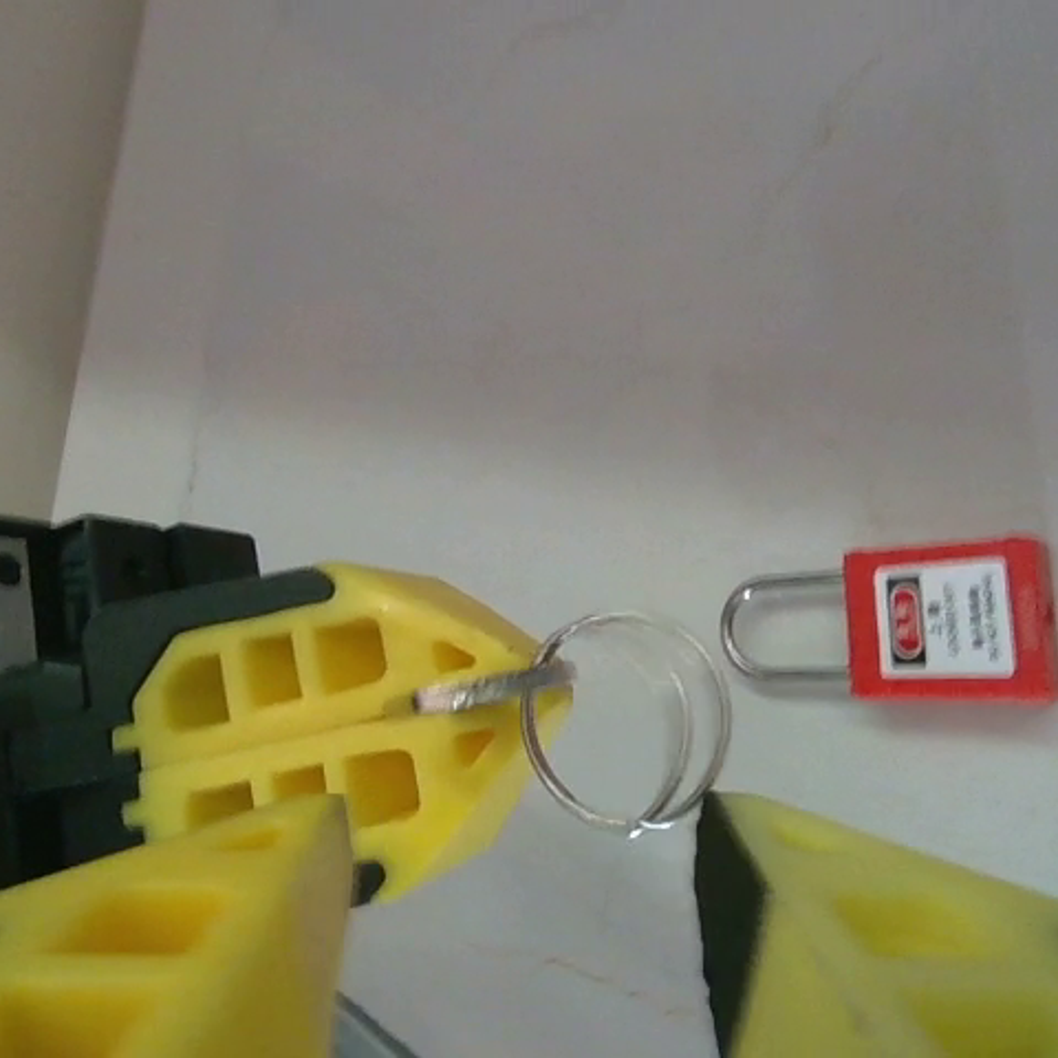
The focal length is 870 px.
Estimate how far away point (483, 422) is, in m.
0.349
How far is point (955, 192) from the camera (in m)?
0.237
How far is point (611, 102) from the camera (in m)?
0.323
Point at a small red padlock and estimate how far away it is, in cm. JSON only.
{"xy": [948, 618], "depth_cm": 20.8}
